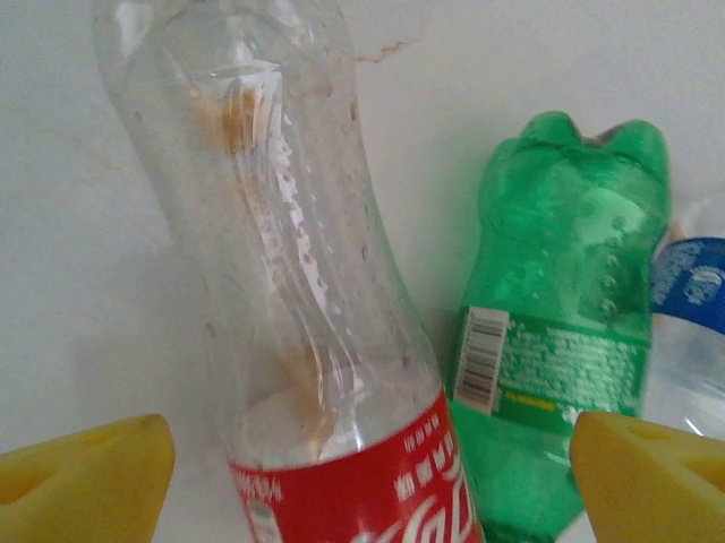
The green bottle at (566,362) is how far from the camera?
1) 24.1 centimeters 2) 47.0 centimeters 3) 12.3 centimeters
3) 12.3 centimeters
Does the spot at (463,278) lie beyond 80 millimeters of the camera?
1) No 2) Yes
2) Yes
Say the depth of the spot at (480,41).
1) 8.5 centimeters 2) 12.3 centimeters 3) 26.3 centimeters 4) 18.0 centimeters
4) 18.0 centimeters
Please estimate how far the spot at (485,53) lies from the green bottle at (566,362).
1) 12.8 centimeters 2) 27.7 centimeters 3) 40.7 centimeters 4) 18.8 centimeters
1) 12.8 centimeters
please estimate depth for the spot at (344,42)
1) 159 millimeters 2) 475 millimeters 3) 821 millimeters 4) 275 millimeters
1) 159 millimeters
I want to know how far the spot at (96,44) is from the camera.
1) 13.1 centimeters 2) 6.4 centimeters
1) 13.1 centimeters
